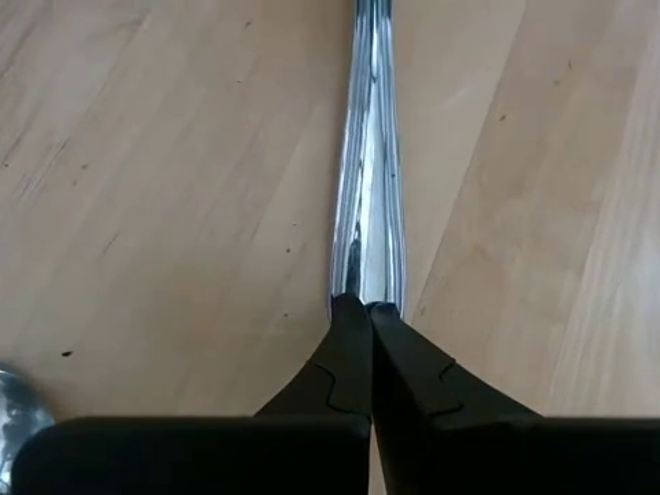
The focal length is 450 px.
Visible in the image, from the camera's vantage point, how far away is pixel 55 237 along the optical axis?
0.251 feet

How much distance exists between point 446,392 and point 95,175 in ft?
0.23

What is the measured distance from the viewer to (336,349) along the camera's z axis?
0.08 metres

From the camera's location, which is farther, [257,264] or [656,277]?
[656,277]

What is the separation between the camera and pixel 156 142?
0.08m

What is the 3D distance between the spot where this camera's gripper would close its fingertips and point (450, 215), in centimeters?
3.4

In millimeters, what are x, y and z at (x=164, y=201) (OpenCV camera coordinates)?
(-30, -8, 81)

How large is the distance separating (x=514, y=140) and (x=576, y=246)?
0.098ft

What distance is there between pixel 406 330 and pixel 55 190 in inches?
2.74

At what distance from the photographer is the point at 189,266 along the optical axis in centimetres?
8.1

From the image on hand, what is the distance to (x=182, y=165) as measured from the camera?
82mm

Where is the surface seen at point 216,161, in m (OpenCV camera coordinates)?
(-0.021, -0.016, 0.083)

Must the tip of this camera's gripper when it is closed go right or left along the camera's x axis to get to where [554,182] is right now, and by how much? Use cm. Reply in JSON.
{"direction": "right", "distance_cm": 4.2}

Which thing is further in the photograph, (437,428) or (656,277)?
(656,277)

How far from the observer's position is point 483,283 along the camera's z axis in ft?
0.31

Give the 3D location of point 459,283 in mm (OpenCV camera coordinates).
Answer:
(28, 8, 94)

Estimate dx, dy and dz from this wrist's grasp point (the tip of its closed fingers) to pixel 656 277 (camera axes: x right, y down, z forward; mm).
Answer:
(73, -13, 3)

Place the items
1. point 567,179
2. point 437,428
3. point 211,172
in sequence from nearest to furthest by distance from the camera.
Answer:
point 437,428 < point 211,172 < point 567,179

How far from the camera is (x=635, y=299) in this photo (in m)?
0.11

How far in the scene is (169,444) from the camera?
0.113 feet

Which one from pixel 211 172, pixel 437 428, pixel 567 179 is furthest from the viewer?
pixel 567 179

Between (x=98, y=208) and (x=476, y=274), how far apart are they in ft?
0.25

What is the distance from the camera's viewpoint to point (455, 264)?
9.5 cm

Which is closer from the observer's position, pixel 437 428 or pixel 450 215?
pixel 437 428

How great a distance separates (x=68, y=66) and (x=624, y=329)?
0.14 metres
